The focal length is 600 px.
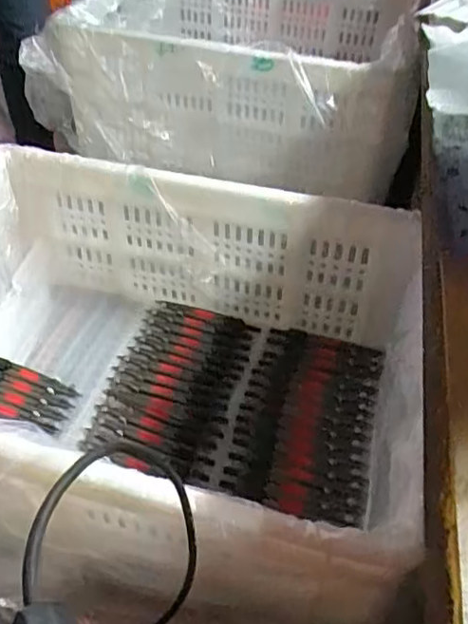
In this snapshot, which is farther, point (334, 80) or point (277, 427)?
point (334, 80)

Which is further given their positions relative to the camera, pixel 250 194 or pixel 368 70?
pixel 368 70

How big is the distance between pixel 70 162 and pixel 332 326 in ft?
1.10

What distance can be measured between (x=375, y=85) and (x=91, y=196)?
35.6 cm

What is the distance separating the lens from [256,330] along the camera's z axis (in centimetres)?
70.0

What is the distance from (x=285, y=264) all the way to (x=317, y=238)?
0.05m

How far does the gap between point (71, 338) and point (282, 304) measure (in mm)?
245

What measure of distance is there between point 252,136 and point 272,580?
615 millimetres

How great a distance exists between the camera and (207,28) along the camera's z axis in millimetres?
1076

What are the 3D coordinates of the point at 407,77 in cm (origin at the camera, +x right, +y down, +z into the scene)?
(20.3, -27.4, 69.1)

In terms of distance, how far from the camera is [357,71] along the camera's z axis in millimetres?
708

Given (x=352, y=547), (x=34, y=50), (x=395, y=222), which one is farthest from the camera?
(x=34, y=50)

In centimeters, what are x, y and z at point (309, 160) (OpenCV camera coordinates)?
(10.9, -21.8, 85.3)

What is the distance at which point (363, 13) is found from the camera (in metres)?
0.97

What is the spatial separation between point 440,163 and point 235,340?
0.34 meters

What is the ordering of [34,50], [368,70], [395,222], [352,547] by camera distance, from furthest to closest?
1. [34,50]
2. [368,70]
3. [395,222]
4. [352,547]

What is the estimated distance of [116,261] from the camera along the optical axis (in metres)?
0.70

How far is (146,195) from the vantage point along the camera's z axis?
0.61m

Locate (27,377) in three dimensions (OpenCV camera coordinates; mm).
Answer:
(-222, 70, 640)

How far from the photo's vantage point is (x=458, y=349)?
0.28 metres

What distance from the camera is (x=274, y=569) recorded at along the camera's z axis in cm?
36.6

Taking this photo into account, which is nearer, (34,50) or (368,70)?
(368,70)

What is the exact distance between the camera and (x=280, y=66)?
749mm
